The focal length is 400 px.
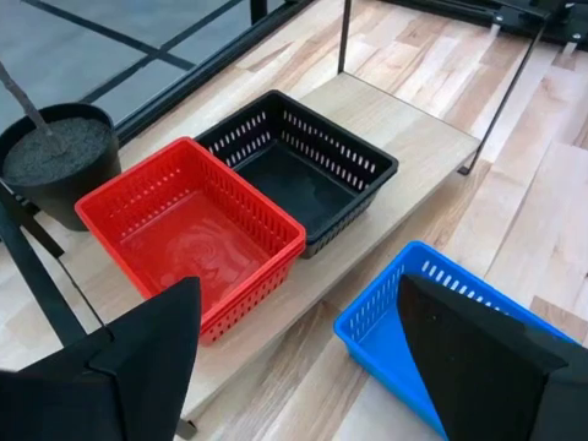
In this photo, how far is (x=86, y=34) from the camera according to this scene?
226.7 centimetres

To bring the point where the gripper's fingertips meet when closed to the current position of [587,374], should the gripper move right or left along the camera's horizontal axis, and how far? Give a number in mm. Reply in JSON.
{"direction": "right", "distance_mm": 40}

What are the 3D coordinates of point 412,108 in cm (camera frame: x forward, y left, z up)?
(48.8, -14.0, 13.4)

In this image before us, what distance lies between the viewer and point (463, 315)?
8.1 centimetres

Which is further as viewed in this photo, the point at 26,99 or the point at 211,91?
the point at 211,91

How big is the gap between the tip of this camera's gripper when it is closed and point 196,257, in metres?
0.25

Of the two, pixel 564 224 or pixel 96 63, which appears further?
pixel 96 63

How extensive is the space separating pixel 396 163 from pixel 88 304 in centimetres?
30.1

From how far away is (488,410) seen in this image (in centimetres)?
7.3

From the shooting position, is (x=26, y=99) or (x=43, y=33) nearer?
(x=26, y=99)

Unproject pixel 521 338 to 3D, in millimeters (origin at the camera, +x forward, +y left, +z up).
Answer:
(71, -39, -20)

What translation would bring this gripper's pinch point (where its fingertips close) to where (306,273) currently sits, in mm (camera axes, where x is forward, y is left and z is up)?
(237, -9, -26)

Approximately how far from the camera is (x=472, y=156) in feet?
1.48

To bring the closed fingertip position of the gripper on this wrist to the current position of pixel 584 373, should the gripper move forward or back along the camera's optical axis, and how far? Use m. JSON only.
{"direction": "back", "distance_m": 0.050}

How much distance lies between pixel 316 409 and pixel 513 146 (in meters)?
0.40

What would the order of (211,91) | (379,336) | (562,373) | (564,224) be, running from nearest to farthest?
1. (562,373)
2. (379,336)
3. (564,224)
4. (211,91)

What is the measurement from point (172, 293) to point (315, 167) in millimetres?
334

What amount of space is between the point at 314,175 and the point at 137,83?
6.147 feet

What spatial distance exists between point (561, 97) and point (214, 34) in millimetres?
2049

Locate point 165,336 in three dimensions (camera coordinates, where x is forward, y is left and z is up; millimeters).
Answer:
(77, 25, -23)

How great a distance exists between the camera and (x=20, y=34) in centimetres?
228.3

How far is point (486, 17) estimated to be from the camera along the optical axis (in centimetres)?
66.3

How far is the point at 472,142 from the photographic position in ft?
1.48

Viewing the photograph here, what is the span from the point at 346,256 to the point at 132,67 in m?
2.08

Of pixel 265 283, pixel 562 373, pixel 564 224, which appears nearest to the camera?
pixel 562 373

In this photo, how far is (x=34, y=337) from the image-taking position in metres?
0.36

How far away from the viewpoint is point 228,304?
258 mm
